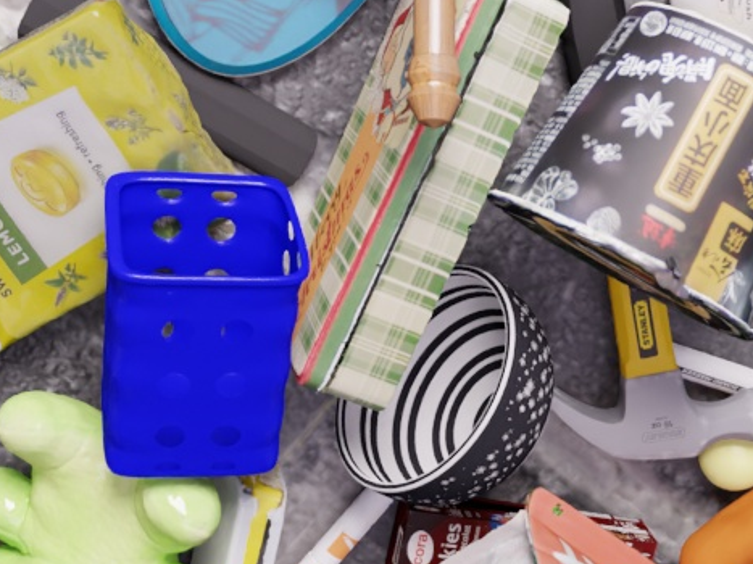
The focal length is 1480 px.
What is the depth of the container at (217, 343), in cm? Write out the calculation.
Opposite edges: (203, 174), (203, 478)
Real size ≈ 13.8 cm
Size in the image = 478 − 174 = 304 px
Distance from the camera = focal length × real size ÷ size in the image = 1480 × 13.8 ÷ 304 = 67.2 cm
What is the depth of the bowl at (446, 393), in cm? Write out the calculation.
Opposite edges: (523, 300), (362, 487)
Real size ≈ 12.4 cm
Size in the image = √((523 − 362)² + (487 − 300)²) = 247 px
Distance from the camera = focal length × real size ÷ size in the image = 1480 × 12.4 ÷ 247 = 74.3 cm
